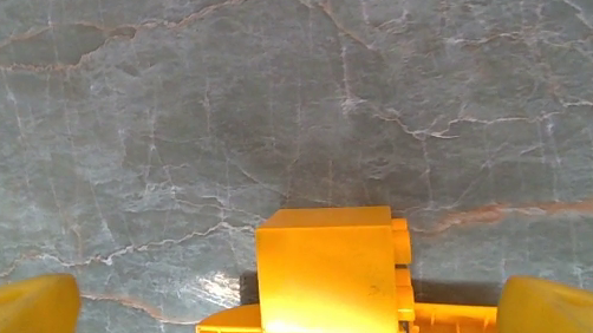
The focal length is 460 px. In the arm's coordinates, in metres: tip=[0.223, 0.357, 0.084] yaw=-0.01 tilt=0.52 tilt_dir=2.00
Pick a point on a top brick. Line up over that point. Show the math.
Top brick: at (326, 273)
Spot straight below the gripper: (321, 253)
Gap right in the image ≈ 0.001 m
Gap up in the image ≈ -0.006 m
Image right, in the arm's axes = (cos(yaw), sin(yaw)) = (cos(-0.01), sin(-0.01)) = (1.000, -0.010)
Image up, in the arm's axes = (-sin(yaw), cos(yaw)) = (0.010, 1.000)
Move = gap right · image right + gap up · image up = 0.001 · (1.000, -0.010) + (-0.006) · (0.010, 1.000) = (0.001, -0.006) m
Goal = tip + move = (0.223, 0.357) + (0.001, -0.006) = (0.224, 0.351) m
Distance to move = √(0.001² + (-0.006)²) = 0.006 m
Already lined up (within 0.02 m)? 0.006 < 0.02, so yes
